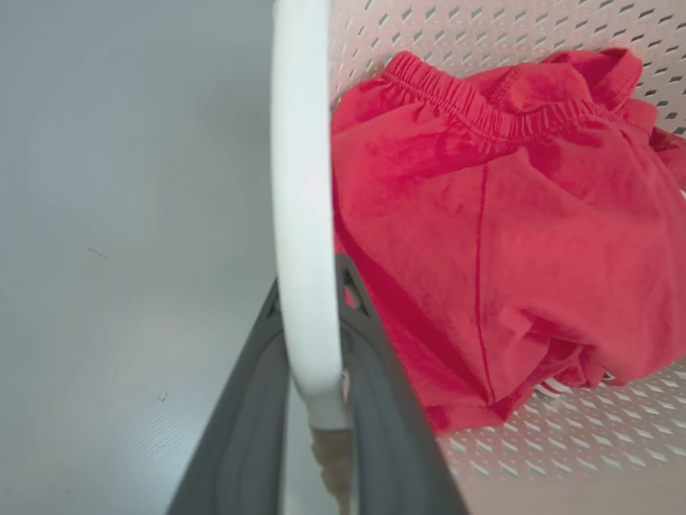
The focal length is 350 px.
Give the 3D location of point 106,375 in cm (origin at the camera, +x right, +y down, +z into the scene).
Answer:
(-14.2, 7.1, 19.6)

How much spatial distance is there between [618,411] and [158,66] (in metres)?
0.336

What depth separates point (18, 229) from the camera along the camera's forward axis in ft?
0.619

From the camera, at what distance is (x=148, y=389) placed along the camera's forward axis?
202mm

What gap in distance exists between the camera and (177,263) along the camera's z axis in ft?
0.676

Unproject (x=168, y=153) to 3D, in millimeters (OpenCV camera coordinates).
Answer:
(-112, -67, 213)

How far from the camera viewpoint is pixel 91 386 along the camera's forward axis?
0.637 ft

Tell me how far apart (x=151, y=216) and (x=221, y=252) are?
0.048 metres

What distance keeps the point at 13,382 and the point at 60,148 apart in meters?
0.146

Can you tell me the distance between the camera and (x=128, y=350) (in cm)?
19.9

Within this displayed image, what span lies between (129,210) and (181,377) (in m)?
0.108

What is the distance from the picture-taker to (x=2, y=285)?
184mm

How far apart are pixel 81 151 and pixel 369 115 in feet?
0.594

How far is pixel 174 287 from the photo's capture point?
20.6 centimetres

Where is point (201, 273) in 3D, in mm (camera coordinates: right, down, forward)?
(-88, 10, 210)

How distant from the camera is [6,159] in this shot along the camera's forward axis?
0.193m

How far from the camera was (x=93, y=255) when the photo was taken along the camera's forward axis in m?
0.195

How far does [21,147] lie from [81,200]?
0.185 ft
